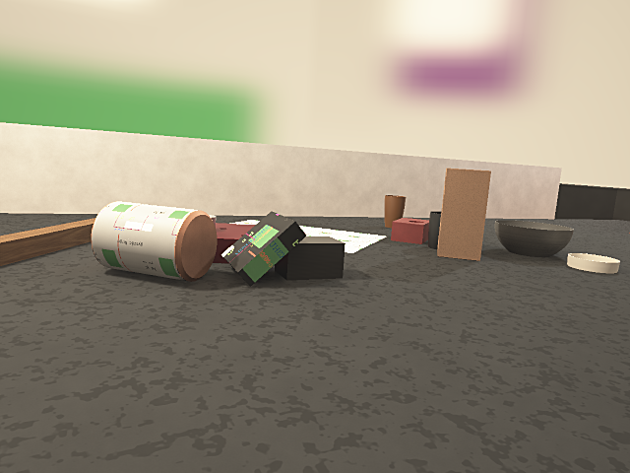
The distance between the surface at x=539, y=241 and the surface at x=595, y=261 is 3.4 inches.
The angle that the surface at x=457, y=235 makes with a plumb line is 0°.
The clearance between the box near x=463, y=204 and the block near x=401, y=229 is 2.8 inches.
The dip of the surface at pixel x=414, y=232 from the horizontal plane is 90°.
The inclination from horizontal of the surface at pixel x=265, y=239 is 42°.
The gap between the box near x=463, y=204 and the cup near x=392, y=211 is 10.4 inches.
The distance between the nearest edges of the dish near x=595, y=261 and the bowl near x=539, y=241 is 0.9 inches.
